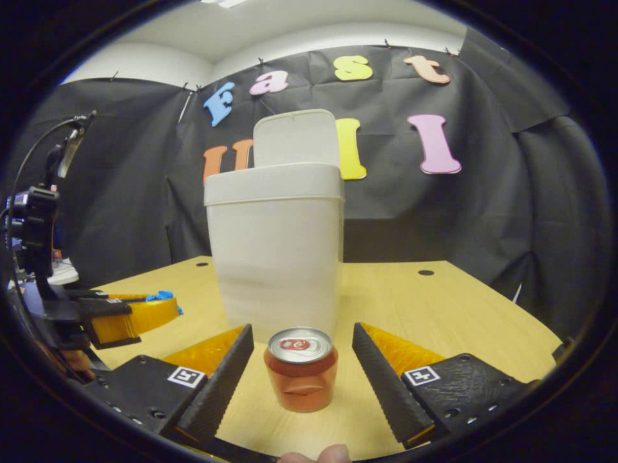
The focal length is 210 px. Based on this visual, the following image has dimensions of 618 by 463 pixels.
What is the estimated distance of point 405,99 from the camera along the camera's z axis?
25.40 inches

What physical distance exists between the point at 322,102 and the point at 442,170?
609 millimetres

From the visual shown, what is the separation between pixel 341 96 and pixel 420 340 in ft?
3.337

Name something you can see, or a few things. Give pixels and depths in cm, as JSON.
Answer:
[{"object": "wooden desk", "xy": [443, 308], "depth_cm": 33.5}]

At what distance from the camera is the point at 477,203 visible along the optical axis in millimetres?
588

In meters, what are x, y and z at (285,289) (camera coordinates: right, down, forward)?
(-0.030, 0.082, 0.249)

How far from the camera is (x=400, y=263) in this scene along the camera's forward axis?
2.280 feet

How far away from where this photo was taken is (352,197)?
750 millimetres

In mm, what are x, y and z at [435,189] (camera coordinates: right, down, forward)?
(468, -181, 645)

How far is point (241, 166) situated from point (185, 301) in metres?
0.730

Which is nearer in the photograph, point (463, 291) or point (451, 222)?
point (463, 291)

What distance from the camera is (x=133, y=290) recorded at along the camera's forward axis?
45.4 cm

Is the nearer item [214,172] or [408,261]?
[408,261]

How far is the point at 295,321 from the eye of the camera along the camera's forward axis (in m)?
0.259

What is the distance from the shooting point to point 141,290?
458 mm

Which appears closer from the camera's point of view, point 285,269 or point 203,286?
point 285,269

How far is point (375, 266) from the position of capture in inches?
27.18

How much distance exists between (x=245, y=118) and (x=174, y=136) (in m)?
0.560
